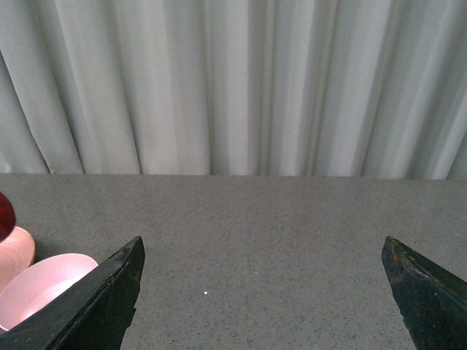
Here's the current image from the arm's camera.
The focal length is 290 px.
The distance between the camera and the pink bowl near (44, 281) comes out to 412 mm.
